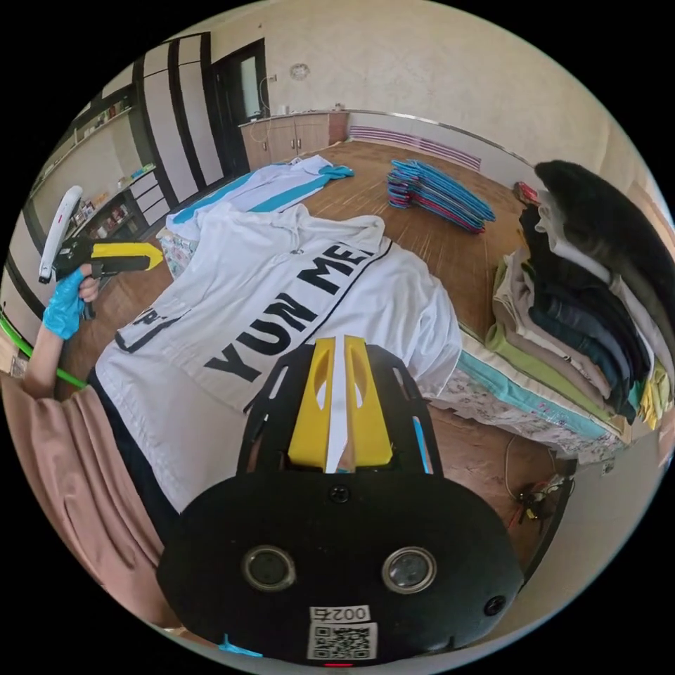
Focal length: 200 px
Question: Could you estimate how far the shirt at (266,310) is from the camera?
Answer: 40.6 cm.

Question: Estimate the true distance between pixel (301,226) and the shirt at (266,310).
Answer: 34.6 cm.

Question: distance camera pixel (432,336)
Answer: 42.1 cm.

